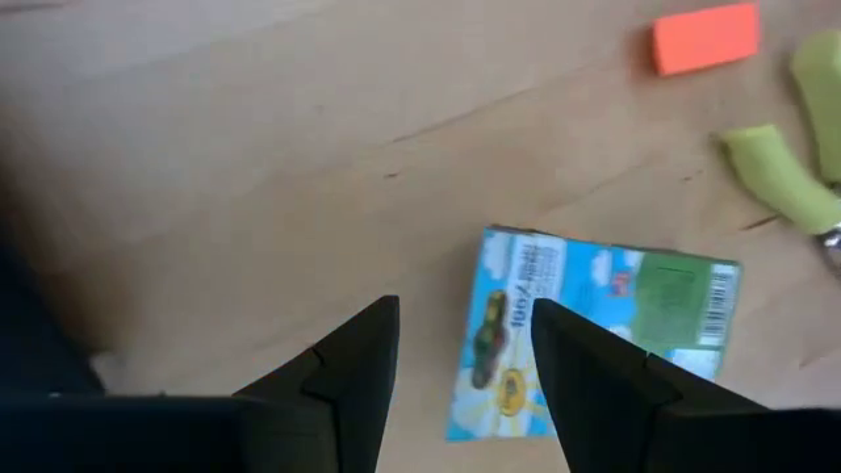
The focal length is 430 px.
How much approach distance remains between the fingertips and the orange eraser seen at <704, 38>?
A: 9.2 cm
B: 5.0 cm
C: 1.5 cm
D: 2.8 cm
A
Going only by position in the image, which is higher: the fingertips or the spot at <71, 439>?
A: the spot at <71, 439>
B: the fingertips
B
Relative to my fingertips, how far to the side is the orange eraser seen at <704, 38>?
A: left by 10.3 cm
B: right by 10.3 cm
B
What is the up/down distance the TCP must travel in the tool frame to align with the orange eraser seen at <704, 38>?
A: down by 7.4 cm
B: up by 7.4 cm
B
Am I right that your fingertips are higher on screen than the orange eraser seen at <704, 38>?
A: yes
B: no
B
